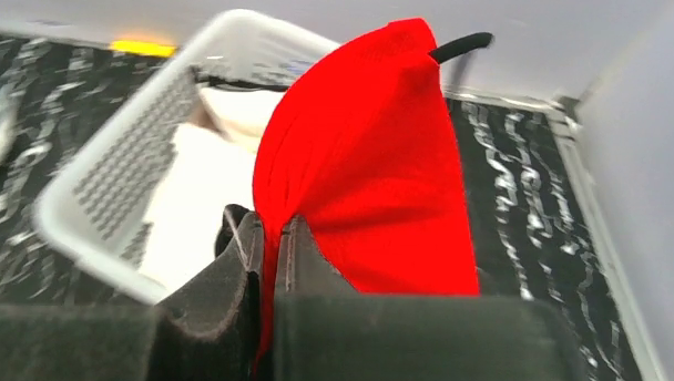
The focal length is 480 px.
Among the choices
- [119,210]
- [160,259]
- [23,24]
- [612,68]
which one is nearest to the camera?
[160,259]

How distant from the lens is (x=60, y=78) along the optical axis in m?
0.567

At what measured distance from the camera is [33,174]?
48.9 centimetres

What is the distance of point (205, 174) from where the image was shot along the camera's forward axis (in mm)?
404

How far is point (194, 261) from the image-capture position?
1.217 ft

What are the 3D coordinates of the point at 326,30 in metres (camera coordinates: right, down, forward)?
(-0.015, -0.217, 0.643)

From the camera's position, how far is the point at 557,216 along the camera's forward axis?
0.624m

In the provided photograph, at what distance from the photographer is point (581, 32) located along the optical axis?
654mm

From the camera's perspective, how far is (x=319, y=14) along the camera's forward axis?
0.622m

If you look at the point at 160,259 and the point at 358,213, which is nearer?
the point at 358,213

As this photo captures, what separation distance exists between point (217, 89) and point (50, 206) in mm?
222

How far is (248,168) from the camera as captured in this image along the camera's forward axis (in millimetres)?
418

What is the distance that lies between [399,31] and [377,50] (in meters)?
0.013

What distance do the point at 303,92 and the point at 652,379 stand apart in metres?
0.551

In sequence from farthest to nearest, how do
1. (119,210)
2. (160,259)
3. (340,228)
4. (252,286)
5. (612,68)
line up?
(612,68) > (119,210) > (160,259) > (340,228) > (252,286)

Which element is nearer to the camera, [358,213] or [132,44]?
[358,213]

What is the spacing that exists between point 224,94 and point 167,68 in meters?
0.064

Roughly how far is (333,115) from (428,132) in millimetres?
37

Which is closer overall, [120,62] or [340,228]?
[340,228]

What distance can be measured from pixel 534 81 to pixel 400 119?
650 mm

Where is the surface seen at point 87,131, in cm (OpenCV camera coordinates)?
(-29.1, -6.9, 53.5)

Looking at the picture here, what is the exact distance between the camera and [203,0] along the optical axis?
594 mm

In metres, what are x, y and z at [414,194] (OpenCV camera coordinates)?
(0.026, 0.001, 0.164)
